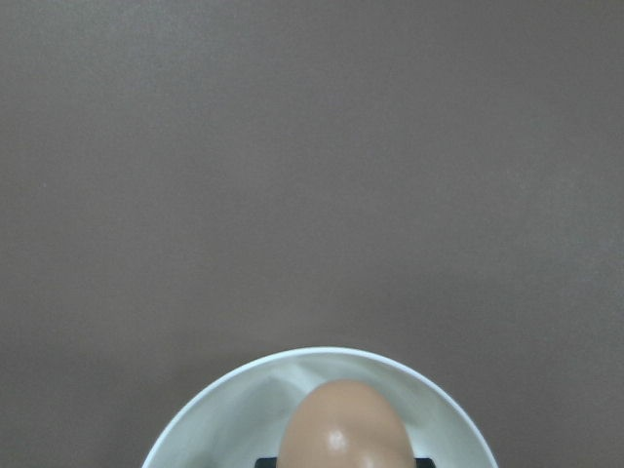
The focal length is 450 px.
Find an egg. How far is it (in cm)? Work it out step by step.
Location: (340, 429)
Edges: (289, 424), (403, 424)
Apparent size = 403 - 289 = 114 px
Actual size ≈ 3.5 cm
Distance = focal length * actual size / apparent size = 450 * 3.5 / 114 = 13.8 cm
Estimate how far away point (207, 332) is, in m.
0.185
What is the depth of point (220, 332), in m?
0.185
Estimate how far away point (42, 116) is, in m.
0.188
